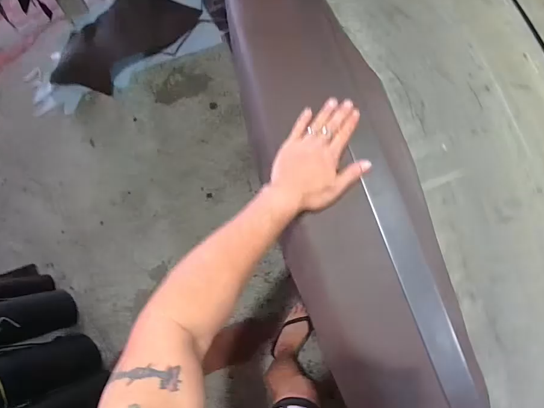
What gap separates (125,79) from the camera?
1.62 m

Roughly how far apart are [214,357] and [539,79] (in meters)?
1.31

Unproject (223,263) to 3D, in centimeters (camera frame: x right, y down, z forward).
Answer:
(-5.3, 6.2, 38.9)

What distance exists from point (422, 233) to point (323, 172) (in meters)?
0.17

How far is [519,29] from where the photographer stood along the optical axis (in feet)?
1.84

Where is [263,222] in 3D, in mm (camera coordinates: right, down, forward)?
(-11, 22, 450)

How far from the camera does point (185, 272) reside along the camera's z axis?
37.4cm

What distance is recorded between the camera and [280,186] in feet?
1.62

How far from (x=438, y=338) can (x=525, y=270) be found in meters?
0.18

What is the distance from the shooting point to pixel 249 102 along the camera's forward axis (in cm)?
64.0

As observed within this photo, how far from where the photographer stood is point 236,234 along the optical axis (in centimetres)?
43.4

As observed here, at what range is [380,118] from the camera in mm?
551

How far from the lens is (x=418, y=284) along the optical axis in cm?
48.9

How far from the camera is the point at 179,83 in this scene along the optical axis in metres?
1.57

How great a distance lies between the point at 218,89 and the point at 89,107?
0.70 m

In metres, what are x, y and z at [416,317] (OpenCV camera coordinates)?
(0.198, 0.164, 0.480)
